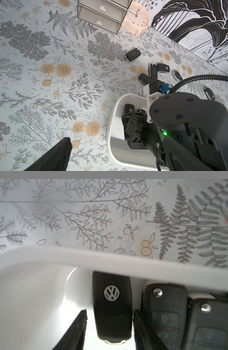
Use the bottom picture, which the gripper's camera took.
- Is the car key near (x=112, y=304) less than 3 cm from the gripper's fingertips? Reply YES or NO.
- YES.
